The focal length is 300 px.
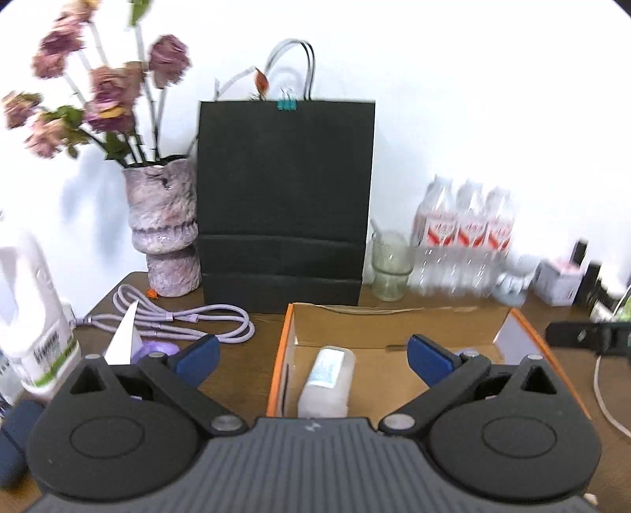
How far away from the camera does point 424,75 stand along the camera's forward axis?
1.328ft

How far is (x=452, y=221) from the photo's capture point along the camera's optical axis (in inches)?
18.65

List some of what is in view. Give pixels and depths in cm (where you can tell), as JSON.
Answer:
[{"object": "black paper bag", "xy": [286, 205], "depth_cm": 41.2}, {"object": "purple cable", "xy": [185, 318]}, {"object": "purple packet", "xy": [156, 346]}, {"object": "pale label", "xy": [327, 381], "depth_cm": 26.6}, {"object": "glass", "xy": [391, 266]}]

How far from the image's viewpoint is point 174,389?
0.232 ft

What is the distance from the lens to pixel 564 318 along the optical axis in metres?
0.45

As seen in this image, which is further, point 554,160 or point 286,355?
point 554,160

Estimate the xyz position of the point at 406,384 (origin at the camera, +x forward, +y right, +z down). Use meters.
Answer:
(0.338, 0.115, 0.151)

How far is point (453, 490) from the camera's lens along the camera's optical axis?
37 millimetres

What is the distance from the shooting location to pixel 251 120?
36.7cm

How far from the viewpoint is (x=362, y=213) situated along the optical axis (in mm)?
408

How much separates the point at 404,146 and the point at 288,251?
27.0 cm

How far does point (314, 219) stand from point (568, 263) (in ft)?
2.03

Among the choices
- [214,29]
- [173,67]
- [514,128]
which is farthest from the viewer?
[514,128]

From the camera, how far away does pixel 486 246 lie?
0.48 m

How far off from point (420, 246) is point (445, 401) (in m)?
0.47

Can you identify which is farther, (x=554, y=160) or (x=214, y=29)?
(x=554, y=160)

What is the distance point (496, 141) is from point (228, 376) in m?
0.59

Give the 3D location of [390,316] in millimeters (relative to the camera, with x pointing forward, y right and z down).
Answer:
(378, 100, 68)
